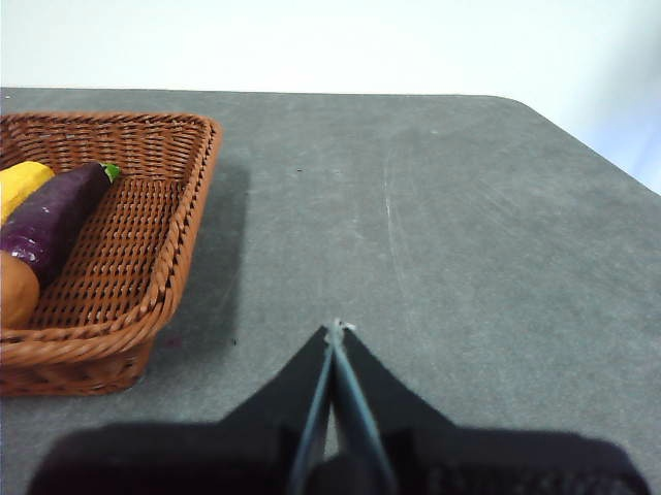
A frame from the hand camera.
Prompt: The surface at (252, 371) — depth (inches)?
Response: Somewhere near 10.5 in.

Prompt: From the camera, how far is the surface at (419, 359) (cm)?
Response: The depth is 28.2 cm.

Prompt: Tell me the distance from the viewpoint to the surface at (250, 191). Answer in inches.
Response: Depth: 17.5 in.

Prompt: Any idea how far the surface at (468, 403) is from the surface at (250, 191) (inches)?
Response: It comes to 11.0 in.

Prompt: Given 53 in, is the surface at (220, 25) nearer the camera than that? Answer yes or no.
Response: yes

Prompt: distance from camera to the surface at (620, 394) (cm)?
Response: Approximately 27.0 cm.

